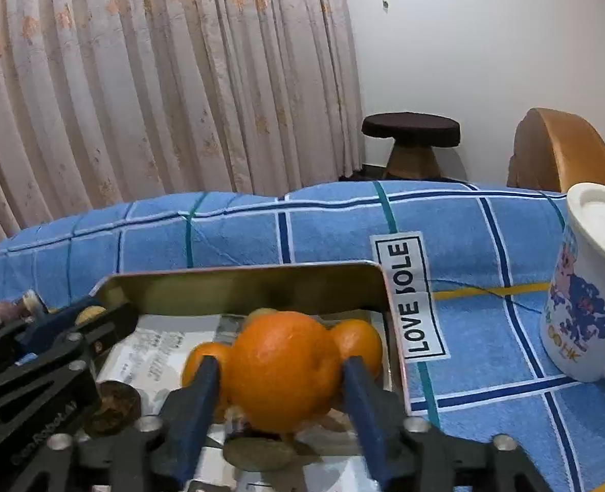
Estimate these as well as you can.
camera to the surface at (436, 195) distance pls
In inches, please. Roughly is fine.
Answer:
9 in.
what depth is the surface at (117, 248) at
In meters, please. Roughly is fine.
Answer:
0.25 m.
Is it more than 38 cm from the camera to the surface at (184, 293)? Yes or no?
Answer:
No.
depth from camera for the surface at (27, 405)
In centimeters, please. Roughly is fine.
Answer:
6 cm.
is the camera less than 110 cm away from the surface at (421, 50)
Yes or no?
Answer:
No.
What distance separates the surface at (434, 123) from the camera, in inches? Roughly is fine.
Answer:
64 in.
